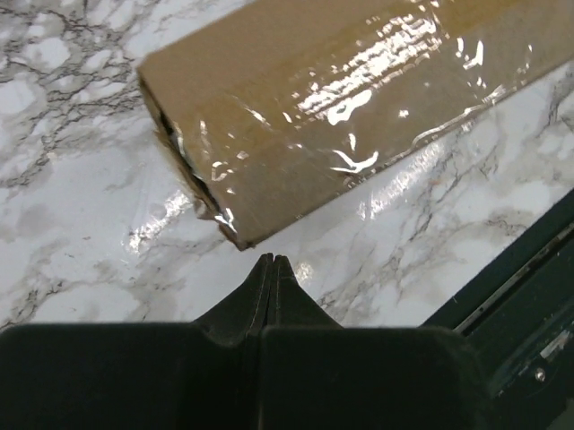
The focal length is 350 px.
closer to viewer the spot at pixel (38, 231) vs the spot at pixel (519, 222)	The spot at pixel (38, 231).
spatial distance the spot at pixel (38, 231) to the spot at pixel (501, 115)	39.7 cm.
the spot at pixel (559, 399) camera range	33.0 cm.
